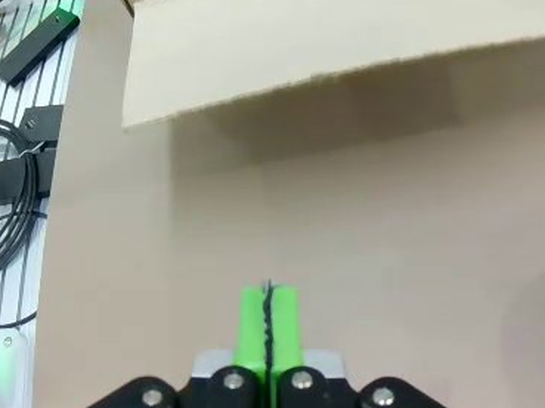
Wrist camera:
depth reading for the spot at (62, 243) = 39.6 cm
further back: the spot at (520, 116) or the spot at (132, 67) = the spot at (520, 116)
the spot at (520, 116) ↔ the spot at (412, 191) distance = 11.1 cm
the spot at (115, 28) range from camera = 50.6 cm
